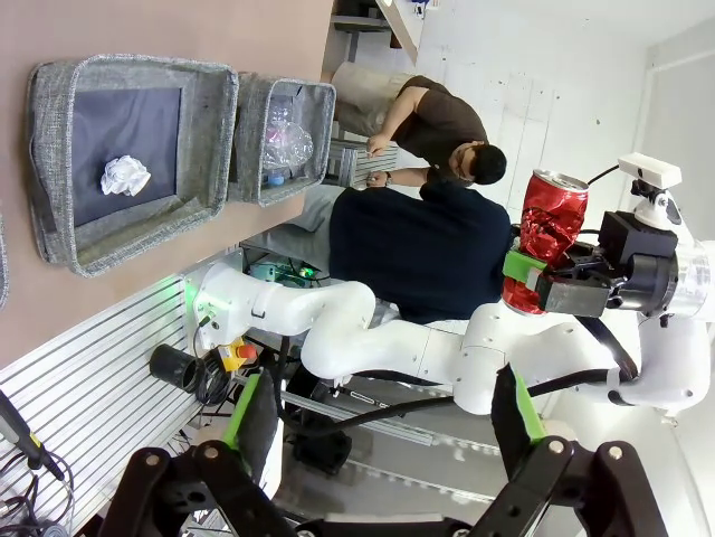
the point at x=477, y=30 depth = 288 centimeters.
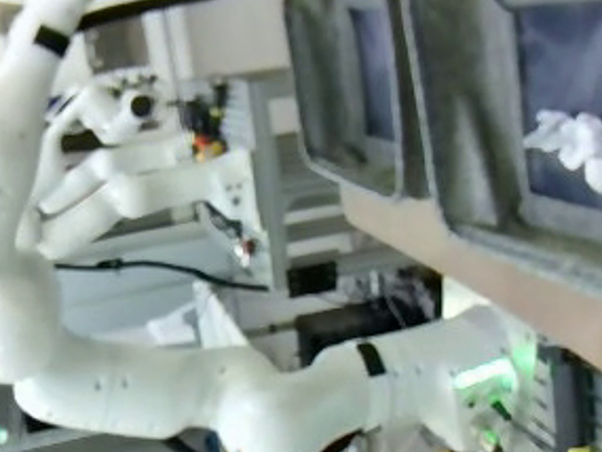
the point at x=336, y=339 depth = 320 centimeters.
